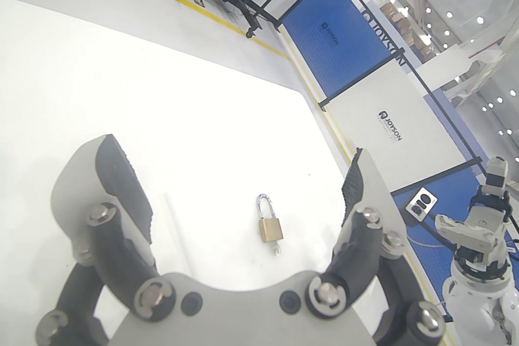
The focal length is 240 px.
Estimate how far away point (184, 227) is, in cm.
27.6
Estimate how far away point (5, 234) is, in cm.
16.7
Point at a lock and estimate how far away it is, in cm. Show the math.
Location: (271, 233)
Opposite edges: (260, 194), (276, 254)
Size in the image = √((276 - 260)² + (254 - 194)²) = 62 px
Real size ≈ 9.7 cm
Depth = focal length × real size / size in the image = 240 × 9.7 / 62 = 37.5 cm
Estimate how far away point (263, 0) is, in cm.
316.2
